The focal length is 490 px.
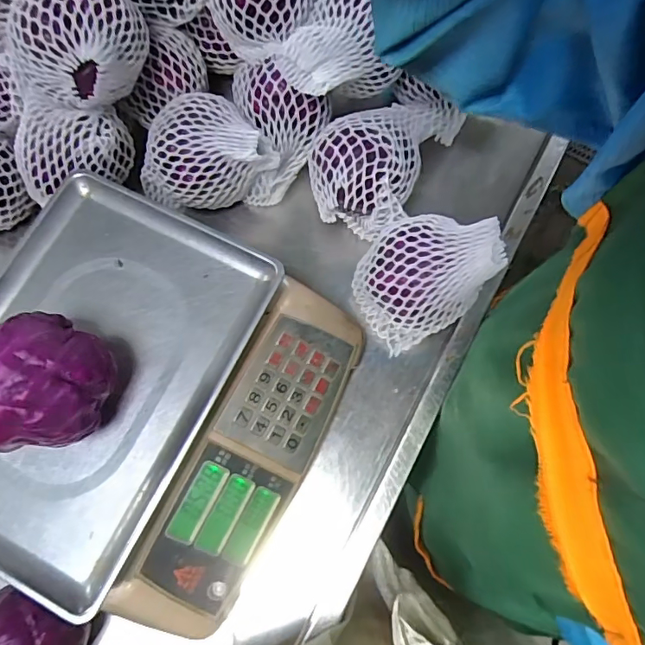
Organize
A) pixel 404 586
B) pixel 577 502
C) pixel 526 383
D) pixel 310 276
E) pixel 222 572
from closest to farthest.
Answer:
pixel 577 502
pixel 526 383
pixel 222 572
pixel 404 586
pixel 310 276

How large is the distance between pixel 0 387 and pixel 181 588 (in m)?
0.241

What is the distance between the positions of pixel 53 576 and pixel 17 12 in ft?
1.644

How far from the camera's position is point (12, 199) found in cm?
56.6

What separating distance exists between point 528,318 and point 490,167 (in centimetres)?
35.5

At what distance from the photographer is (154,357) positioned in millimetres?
456

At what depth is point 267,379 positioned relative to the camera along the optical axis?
1.580 feet

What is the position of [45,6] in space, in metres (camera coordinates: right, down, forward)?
(-0.255, -0.291, 0.444)

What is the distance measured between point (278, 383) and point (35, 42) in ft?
1.285

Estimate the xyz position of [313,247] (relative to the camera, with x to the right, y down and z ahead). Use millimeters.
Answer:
(-11, -91, 600)

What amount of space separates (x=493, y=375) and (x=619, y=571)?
0.479 feet

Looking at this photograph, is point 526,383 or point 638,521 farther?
point 526,383

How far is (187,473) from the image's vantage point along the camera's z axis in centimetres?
45.1

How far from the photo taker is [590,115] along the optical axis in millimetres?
297

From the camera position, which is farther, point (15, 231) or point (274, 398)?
point (15, 231)

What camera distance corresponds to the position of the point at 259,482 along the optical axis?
0.481m

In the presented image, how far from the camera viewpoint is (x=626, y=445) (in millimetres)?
200

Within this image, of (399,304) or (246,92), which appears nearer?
(399,304)

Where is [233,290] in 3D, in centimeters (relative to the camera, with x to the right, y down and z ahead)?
(-8.5, -3.0, 46.7)

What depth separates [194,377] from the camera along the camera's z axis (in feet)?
1.470

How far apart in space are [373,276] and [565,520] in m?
0.304

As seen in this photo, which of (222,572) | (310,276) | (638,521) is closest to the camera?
(638,521)

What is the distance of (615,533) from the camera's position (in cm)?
21.5
